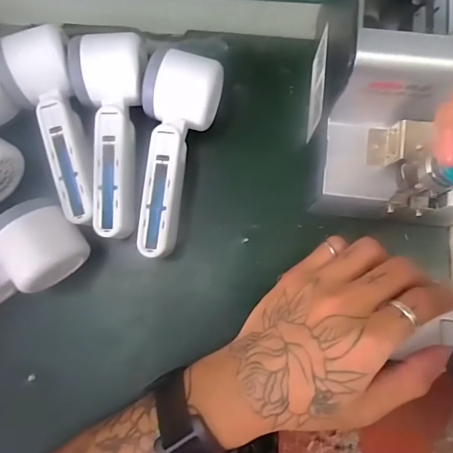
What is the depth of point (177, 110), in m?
0.299
